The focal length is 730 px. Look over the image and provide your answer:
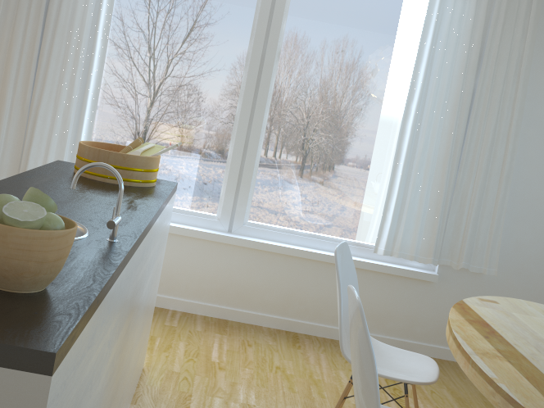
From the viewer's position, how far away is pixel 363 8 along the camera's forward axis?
4.60m

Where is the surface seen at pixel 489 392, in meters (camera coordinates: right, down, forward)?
(0.66, 0.57, 2.28)

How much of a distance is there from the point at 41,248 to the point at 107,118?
331 centimetres

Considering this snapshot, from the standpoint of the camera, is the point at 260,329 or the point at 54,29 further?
the point at 260,329

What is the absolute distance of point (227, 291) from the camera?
4.73 meters

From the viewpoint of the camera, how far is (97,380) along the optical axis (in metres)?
1.88

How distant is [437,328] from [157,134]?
220 cm

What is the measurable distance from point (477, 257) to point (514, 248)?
289mm

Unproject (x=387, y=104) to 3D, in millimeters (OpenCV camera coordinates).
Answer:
(753, -647, 4697)

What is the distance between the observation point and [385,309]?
4796 mm

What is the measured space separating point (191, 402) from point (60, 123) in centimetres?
197

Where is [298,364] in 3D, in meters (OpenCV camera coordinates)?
(0.15, 0.90, 4.20)

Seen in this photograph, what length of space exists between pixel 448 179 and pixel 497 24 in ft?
3.35

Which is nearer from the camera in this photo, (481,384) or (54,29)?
(481,384)

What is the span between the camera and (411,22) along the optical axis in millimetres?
4625

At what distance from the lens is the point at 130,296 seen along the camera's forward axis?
2.31 m

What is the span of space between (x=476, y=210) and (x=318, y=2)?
166cm

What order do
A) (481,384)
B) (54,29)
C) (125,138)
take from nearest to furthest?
1. (481,384)
2. (54,29)
3. (125,138)

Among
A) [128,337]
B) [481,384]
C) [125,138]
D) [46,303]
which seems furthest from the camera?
[125,138]

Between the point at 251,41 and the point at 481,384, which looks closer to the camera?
the point at 481,384

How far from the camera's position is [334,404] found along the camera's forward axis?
12.3ft

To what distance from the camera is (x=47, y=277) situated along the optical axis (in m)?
1.48

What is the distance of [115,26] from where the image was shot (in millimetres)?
4543
